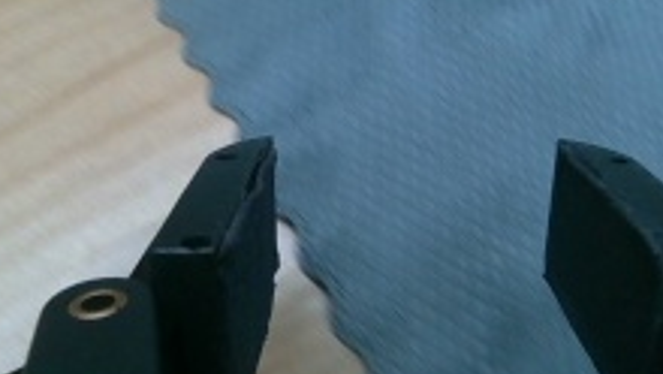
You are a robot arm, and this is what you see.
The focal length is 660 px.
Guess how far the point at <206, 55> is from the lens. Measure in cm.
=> Around 14.3 cm.
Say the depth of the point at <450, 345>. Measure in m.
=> Around 0.114 m.
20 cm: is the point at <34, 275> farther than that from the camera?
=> No.
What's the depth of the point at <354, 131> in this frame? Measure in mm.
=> Around 134 mm.
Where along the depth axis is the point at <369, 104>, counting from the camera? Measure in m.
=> Around 0.137 m.
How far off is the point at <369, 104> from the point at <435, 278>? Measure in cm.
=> Around 4.0 cm.
